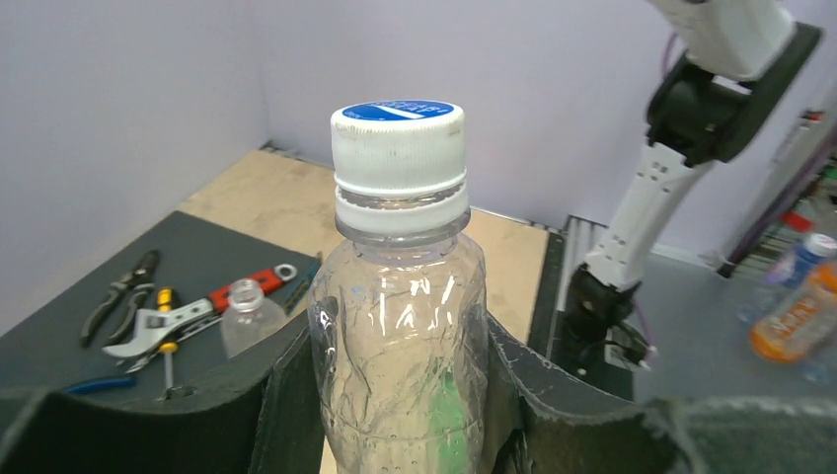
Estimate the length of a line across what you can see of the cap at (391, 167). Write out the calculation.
True span ≈ 2.9 cm
Edges: (334, 170), (465, 164)
Span in the image = sqrt((465 - 334)^2 + (170 - 164)^2) = 131 px
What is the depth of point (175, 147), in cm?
76.2
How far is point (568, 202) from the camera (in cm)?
88.7
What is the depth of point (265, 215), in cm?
82.5
